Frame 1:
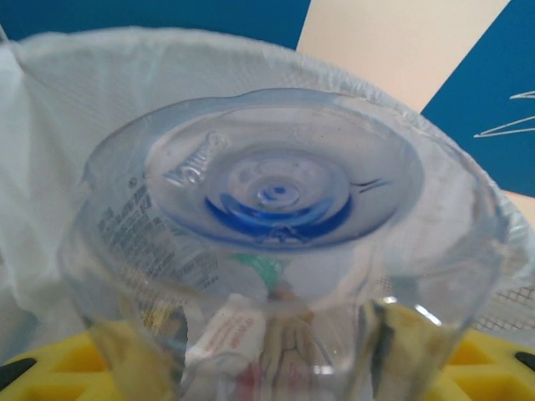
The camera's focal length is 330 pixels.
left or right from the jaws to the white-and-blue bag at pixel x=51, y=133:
Left
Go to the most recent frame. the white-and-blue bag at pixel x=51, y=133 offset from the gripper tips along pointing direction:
7.5cm
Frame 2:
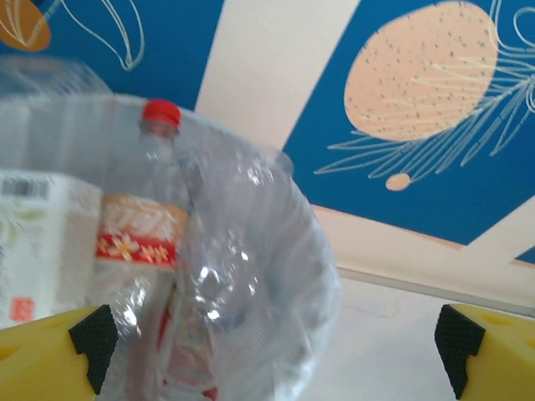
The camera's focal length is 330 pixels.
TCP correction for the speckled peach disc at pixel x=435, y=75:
Right 18.9cm, up 3.9cm
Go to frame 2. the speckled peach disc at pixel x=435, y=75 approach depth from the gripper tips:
33.3cm
